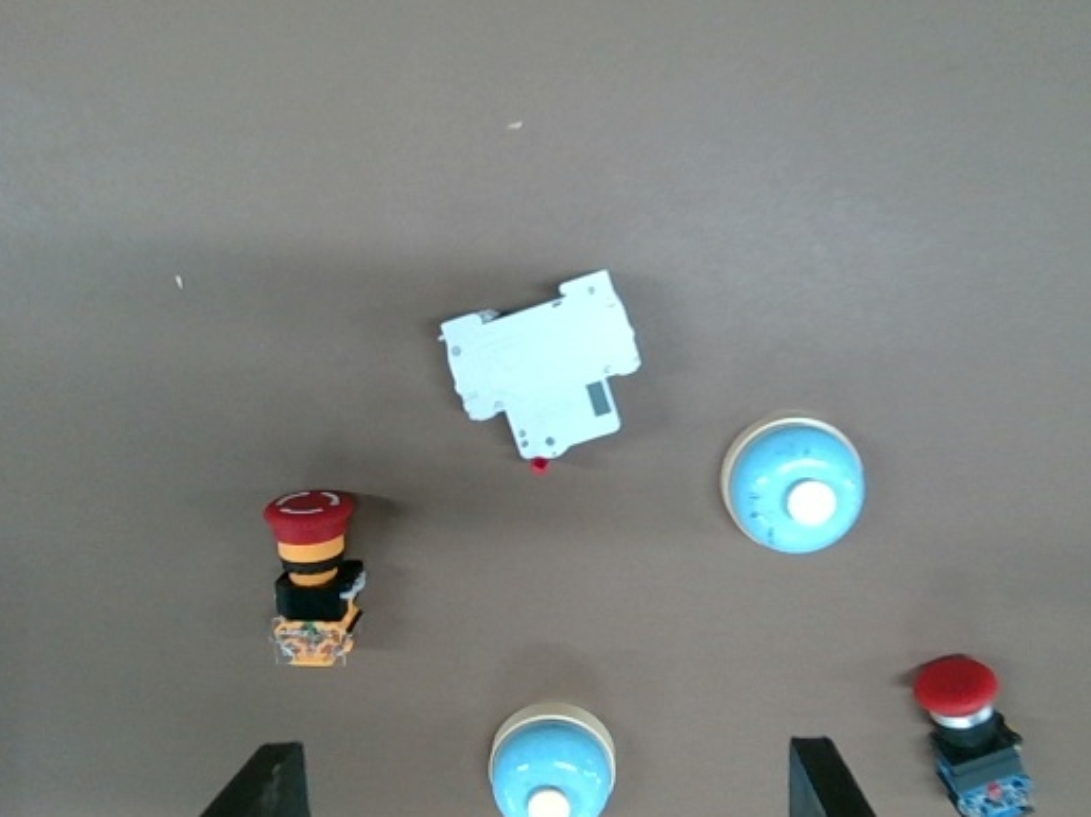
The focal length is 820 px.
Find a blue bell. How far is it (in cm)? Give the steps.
Location: (550, 769)
Endpoints: (489, 771), (614, 771)
Size in pixels = 614 − 489 = 125 px
Physical size ≈ 6.0 cm
Distance = focal length × physical size / size in pixels = 820 × 6.0 / 125 = 39.4 cm
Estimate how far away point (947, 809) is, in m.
0.426
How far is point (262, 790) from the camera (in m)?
0.130
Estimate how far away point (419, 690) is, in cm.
41.2
